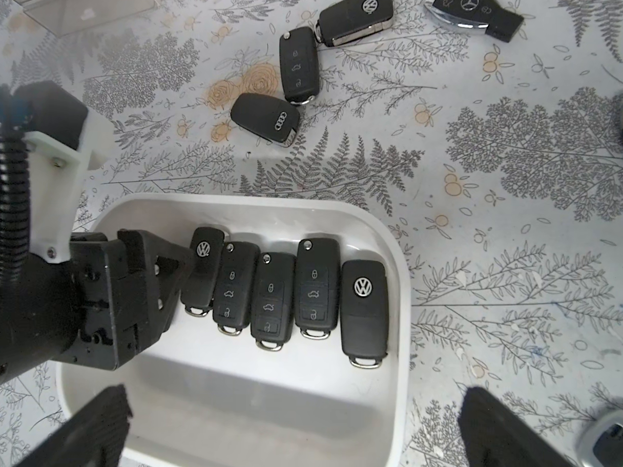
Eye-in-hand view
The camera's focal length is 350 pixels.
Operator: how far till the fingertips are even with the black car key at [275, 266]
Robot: approx. 160 millimetres
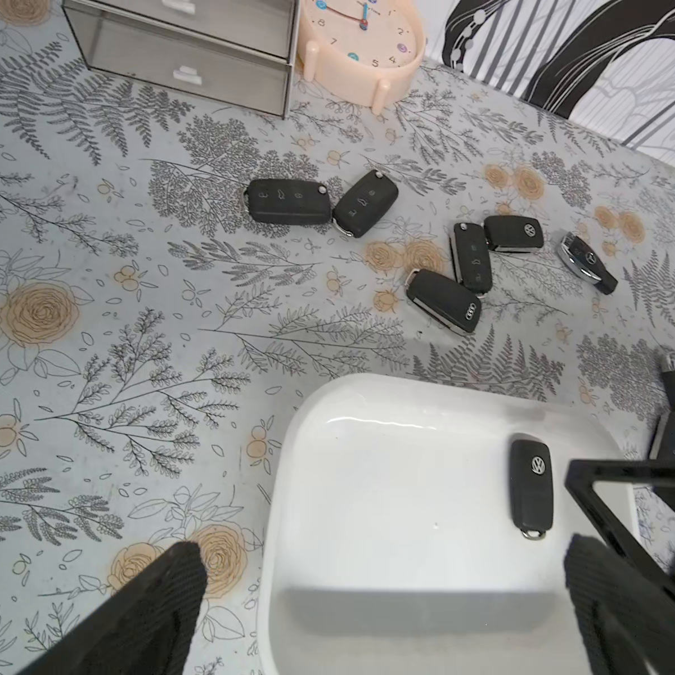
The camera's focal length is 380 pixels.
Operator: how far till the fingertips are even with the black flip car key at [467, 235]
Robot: approx. 293 millimetres
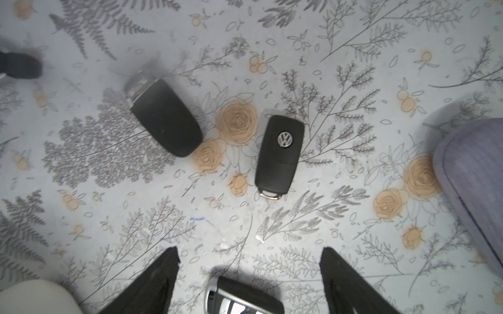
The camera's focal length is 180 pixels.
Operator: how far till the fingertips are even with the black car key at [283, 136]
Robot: approx. 79 millimetres
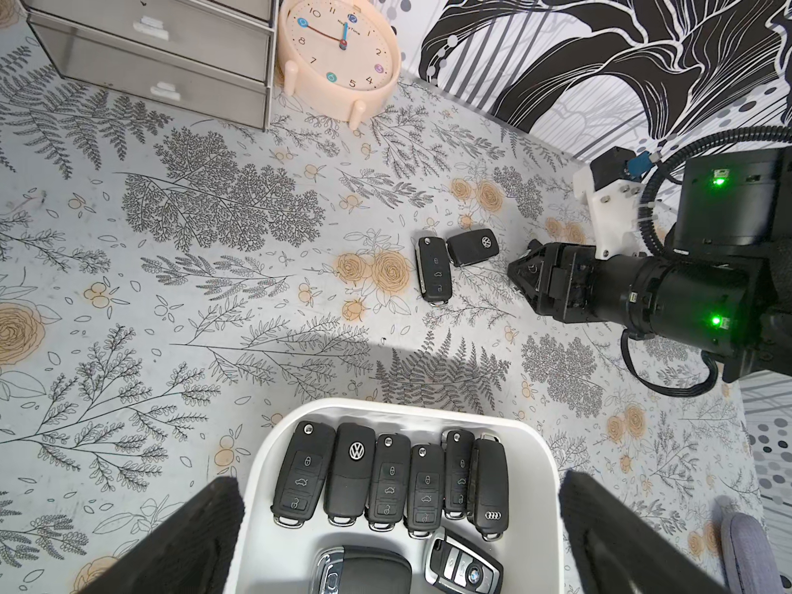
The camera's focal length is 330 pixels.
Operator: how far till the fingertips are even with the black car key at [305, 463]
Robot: approx. 111 millimetres
